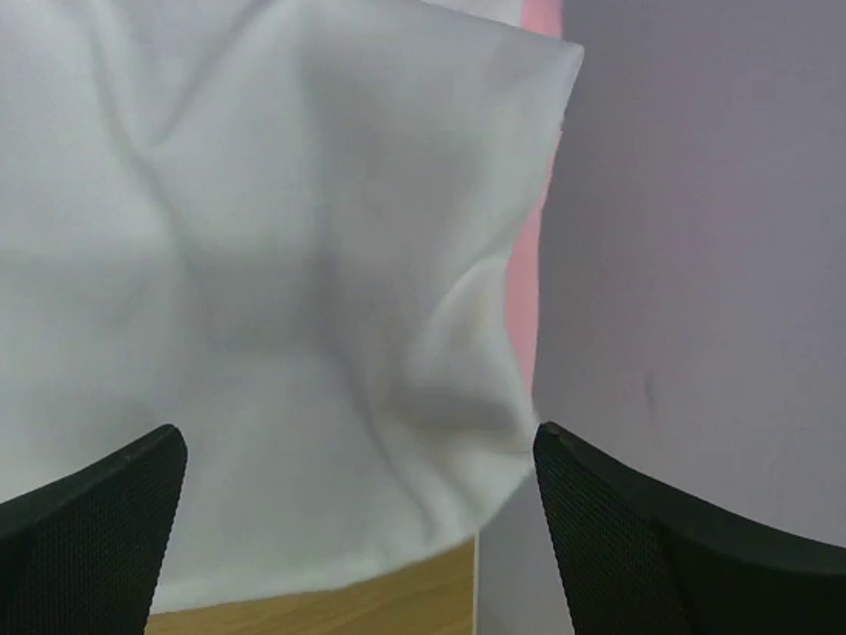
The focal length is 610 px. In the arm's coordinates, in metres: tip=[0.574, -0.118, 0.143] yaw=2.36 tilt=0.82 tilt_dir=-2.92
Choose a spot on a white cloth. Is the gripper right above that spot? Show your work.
White cloth: at (224, 215)
Spot straight below the gripper: (265, 380)
Gap right in the picture ≈ -0.011 m
Gap up in the picture ≈ 0.055 m
Picture right, in the arm's axes = (cos(yaw), sin(yaw)) = (cos(2.36), sin(2.36)) = (-0.710, 0.704)
Picture up, in the arm's axes = (-sin(yaw), cos(yaw)) = (-0.704, -0.710)
Move = gap right * picture right + gap up * picture up = -0.011 * (-0.710, 0.704) + 0.055 * (-0.704, -0.710) = (-0.031, -0.047) m
New position = tip + move = (0.574, -0.118) + (-0.031, -0.047) = (0.543, -0.165) m
Distance to move = sqrt((-0.031)^2 + (-0.047)^2) = 0.056 m
Lined up (within 0.02 m)? 0.056 >= 0.02, so no
